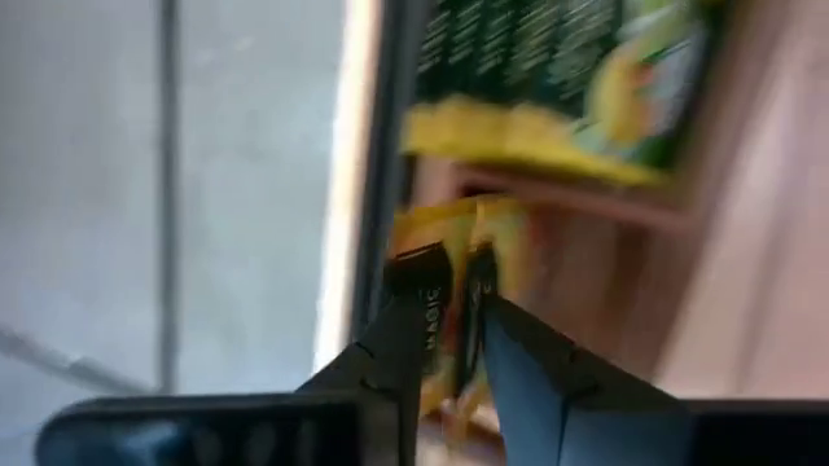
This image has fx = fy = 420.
In the wrist cam view, is the yellow tea packet near 452,253 up or down from where the gripper points, and by how much, in metres? Digits only. Positive means up. -> 0.016
